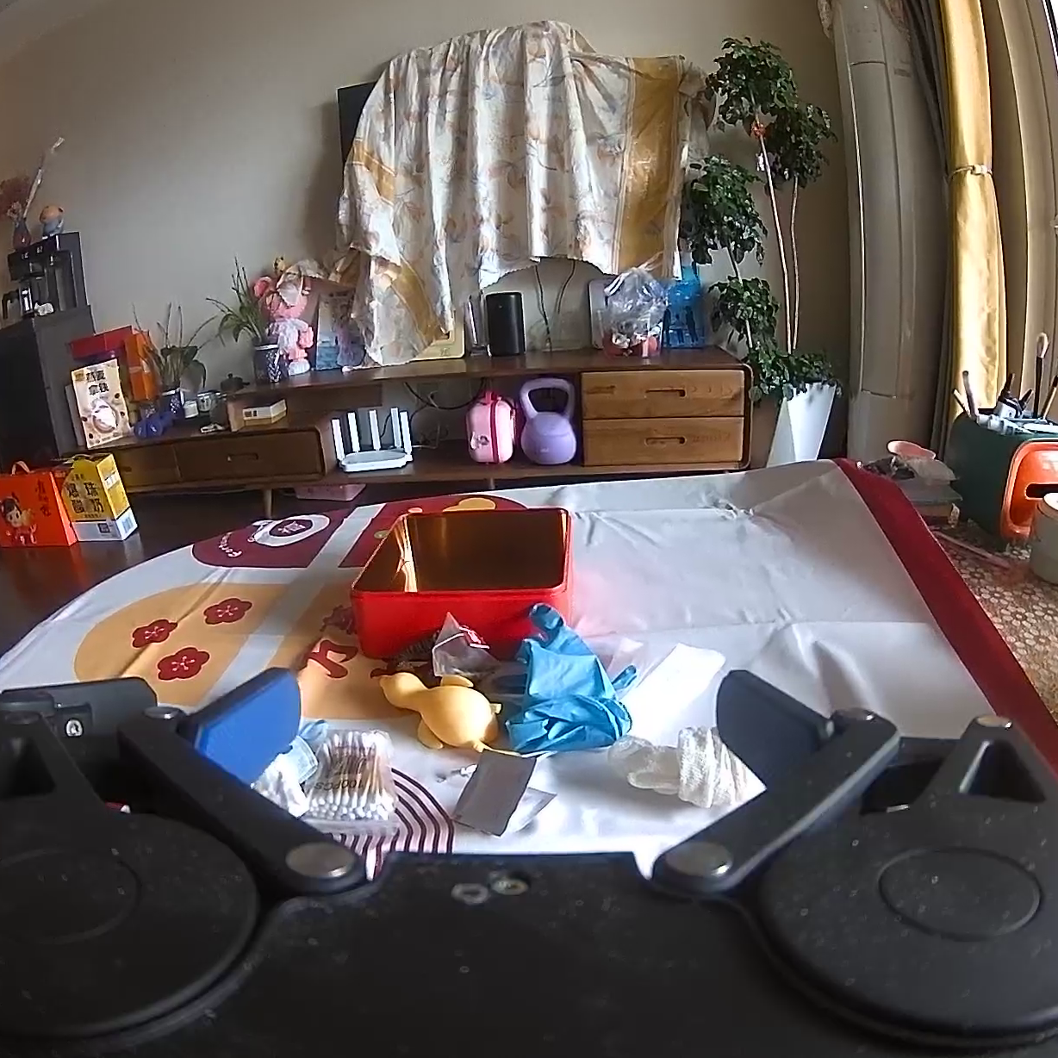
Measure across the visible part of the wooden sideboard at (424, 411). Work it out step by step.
True span: about 39.0 cm
Edge pixels: (421, 362), (429, 481)
Span in the image = sqrt((429 - 421)^2 + (481 - 362)^2) = 119 px
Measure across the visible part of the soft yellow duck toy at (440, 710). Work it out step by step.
True span: about 5.0 cm
Edge pixels: (438, 748), (442, 677)
Span in the image = sqrt((442 - 438)^2 + (748 - 677)^2) = 71 px
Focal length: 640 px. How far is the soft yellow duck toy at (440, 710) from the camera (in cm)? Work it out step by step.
Depth = focal length * true span / span in the image = 640 * 5.0 / 71 = 45.1 cm
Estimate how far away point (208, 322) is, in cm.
222.5
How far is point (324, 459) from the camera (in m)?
2.068
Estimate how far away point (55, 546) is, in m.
2.111
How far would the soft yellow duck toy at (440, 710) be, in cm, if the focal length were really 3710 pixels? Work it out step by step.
Depth = focal length * true span / span in the image = 3710 * 5.0 / 71 = 261.3 cm
